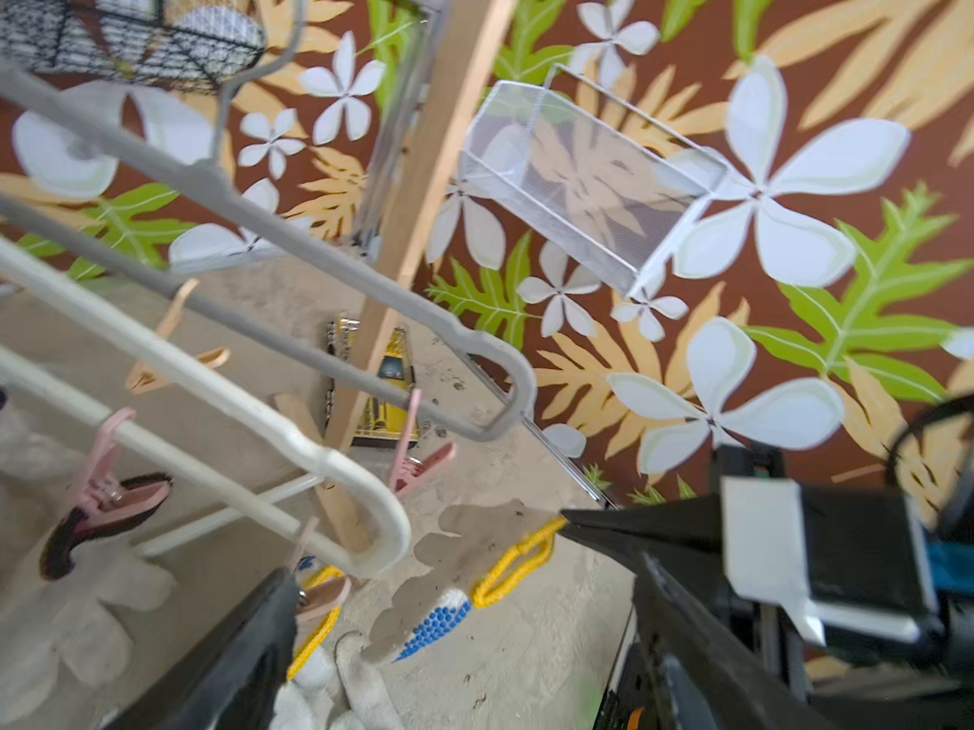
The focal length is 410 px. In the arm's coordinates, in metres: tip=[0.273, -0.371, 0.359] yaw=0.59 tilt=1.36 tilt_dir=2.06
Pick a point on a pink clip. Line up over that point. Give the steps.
Pink clip: at (108, 503)
Going straight down, the gripper lands: below the picture
Error right in the picture ≈ -0.120 m
Error up in the picture ≈ 0.063 m
Picture right, in the arm's axes = (cos(yaw), sin(yaw)) = (cos(0.59), sin(0.59)) = (0.831, 0.556)
Picture up, in the arm's axes = (-sin(yaw), cos(yaw)) = (-0.556, 0.831)
Move = error right · picture right + error up · picture up = -0.120 · (0.831, 0.556) + 0.063 · (-0.556, 0.831) = (-0.135, -0.014) m
Goal = tip + move = (0.273, -0.371) + (-0.135, -0.014) = (0.138, -0.385) m
Distance to move = √((-0.135)² + (-0.014)²) = 0.136 m
Lined up before the move (within 0.02 m)? 0.136 ≥ 0.02, so no
